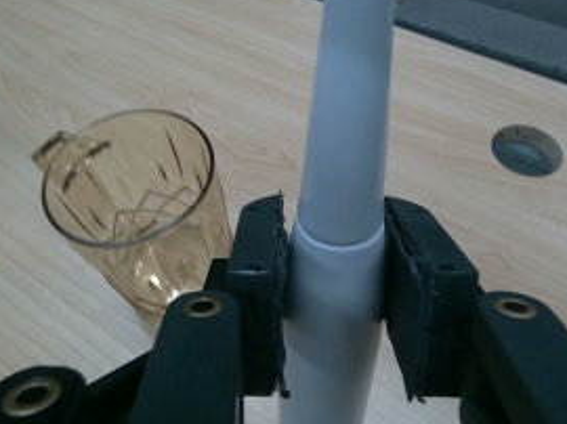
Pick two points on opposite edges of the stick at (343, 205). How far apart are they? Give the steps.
Physical size ≈ 1.6 cm
Edge pixels: (299, 203), (383, 208)
Size in the image = sqrt((383 - 299)^2 + (208 - 203)^2) = 84 px
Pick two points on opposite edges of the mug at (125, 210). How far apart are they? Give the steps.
Physical size ≈ 7.5 cm
Edge pixels: (82, 252), (205, 135)
Size in the image = sqrt((205 - 82)^2 + (252 - 135)^2) = 170 px
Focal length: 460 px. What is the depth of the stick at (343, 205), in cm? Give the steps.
Depth = focal length * physical size / size in the image = 460 * 1.6 / 84 = 8.8 cm
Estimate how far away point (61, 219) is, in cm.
20.7
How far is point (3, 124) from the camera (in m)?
0.365
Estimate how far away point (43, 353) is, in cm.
26.0
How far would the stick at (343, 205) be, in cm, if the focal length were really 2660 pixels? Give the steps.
Depth = focal length * physical size / size in the image = 2660 * 1.6 / 84 = 50.7 cm
